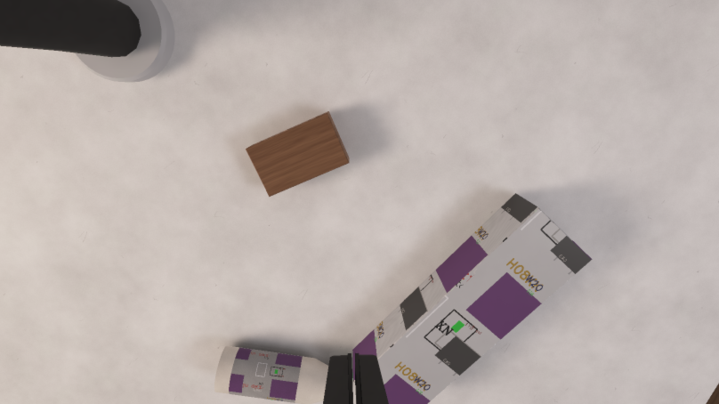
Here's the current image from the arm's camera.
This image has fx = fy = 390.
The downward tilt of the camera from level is 74 deg.
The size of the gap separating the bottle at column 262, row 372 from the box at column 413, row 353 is 11 mm.
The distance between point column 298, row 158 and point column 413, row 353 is 221 mm.
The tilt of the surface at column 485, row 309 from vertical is 90 deg.
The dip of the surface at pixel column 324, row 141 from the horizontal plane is 0 deg.
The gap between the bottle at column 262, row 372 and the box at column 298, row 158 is 178 mm.
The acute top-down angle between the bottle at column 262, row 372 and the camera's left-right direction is 10 deg.
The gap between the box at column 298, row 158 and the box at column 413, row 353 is 150 mm.
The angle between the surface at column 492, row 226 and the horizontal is 90 deg.
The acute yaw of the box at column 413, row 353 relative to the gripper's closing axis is 47 deg.
